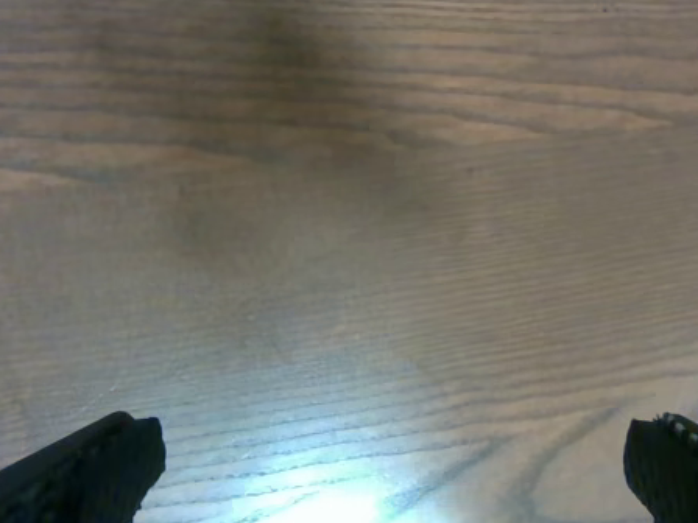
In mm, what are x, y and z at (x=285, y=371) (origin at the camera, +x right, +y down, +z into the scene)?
(-34, 60, 280)

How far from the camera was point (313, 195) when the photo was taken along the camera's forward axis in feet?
0.95

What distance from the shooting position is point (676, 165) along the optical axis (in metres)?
0.34

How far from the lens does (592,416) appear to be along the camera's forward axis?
30.7cm

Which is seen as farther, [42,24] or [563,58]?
[563,58]

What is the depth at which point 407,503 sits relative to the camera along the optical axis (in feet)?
0.93

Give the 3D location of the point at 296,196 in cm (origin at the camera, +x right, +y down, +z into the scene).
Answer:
(-2.8, -3.6, 28.8)

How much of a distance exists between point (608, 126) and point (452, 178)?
121 mm

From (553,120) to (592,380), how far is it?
0.561 ft

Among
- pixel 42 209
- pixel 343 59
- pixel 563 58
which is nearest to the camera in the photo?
pixel 42 209

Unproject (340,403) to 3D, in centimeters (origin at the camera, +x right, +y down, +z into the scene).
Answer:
(-0.4, 7.9, 28.3)

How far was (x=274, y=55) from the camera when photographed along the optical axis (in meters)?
0.29

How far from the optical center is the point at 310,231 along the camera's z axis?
0.945 ft

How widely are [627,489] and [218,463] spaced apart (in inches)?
9.94

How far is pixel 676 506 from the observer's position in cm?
7.6

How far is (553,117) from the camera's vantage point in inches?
12.63

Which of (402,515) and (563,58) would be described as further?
(563,58)

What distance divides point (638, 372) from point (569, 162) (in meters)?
0.15

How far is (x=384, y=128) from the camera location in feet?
0.99

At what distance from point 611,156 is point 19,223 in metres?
0.35

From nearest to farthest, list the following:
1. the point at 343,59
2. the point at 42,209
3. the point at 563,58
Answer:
the point at 42,209, the point at 343,59, the point at 563,58

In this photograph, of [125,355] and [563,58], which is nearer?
[125,355]
